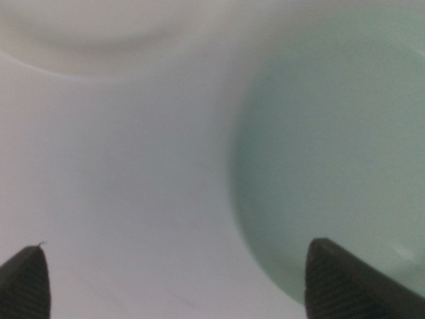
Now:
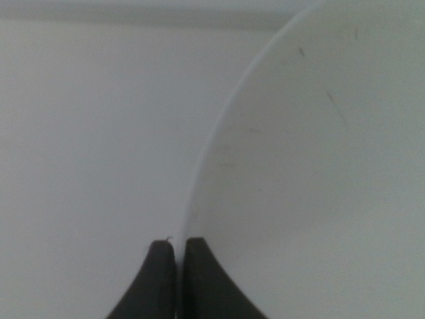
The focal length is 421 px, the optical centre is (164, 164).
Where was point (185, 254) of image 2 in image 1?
on the gripper
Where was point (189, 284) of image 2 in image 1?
on the gripper
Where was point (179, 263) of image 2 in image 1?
on the gripper
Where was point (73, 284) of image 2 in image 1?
out of view
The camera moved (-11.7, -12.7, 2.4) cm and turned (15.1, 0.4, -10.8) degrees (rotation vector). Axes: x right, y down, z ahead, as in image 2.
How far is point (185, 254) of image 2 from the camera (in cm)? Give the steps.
Same point in image 1: it moves with the camera, so can't triangulate
Estimated depth ≈ 10.6 cm
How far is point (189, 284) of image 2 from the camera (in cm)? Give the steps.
Same point in image 1: it moves with the camera, so can't triangulate
Estimated depth ≈ 9.7 cm
